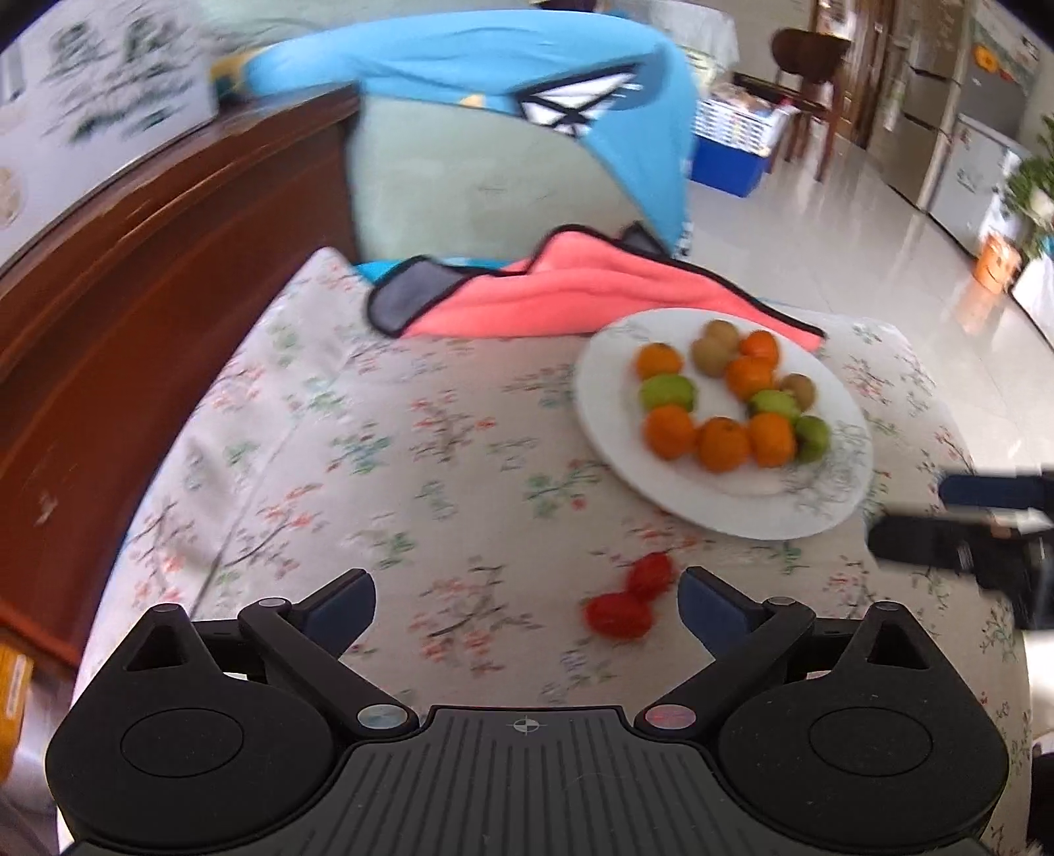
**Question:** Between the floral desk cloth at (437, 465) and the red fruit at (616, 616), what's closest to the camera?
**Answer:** The red fruit

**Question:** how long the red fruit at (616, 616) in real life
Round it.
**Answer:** 3 cm

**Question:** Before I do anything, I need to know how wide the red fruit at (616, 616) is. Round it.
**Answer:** 2 cm

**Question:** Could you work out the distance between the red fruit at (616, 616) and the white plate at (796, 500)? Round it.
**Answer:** 13 cm

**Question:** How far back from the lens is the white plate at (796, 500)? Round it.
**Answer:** 25 cm

